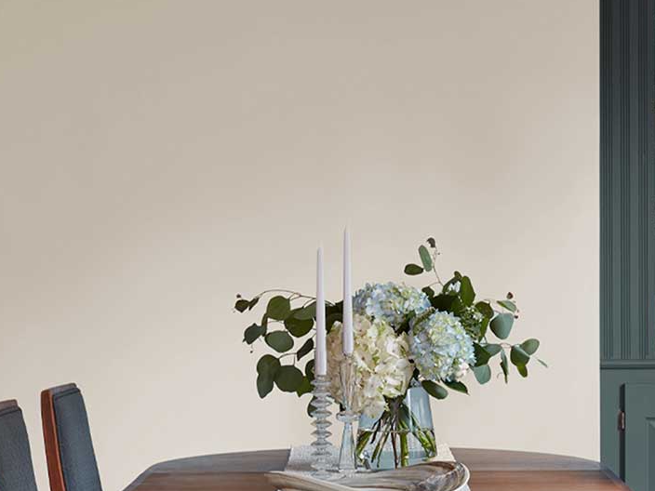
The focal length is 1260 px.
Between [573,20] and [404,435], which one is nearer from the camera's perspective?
[404,435]

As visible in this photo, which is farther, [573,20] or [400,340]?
[573,20]

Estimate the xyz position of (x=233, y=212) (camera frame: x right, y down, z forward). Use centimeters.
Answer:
(-28, -10, 382)

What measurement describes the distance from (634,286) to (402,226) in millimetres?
748

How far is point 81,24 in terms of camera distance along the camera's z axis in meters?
3.85

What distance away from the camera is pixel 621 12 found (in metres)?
3.86

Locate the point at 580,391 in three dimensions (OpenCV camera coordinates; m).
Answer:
(0.77, 0.44, 3.81)

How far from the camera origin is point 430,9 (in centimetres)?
382

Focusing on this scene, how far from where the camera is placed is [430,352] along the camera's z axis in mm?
2243

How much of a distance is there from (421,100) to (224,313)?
876 mm

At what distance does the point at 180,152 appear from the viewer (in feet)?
12.6

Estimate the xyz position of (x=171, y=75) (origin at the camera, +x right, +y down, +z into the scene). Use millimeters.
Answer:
(-469, -512, 3834)

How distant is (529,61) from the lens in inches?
150

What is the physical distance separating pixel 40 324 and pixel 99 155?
54 cm

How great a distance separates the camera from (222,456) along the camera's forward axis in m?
2.83

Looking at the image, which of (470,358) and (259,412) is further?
(259,412)

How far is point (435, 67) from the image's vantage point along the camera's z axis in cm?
382

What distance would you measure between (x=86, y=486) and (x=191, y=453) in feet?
3.60

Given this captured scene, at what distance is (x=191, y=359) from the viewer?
3.82 m

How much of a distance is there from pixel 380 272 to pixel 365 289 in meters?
1.47

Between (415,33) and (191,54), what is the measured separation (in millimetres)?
681
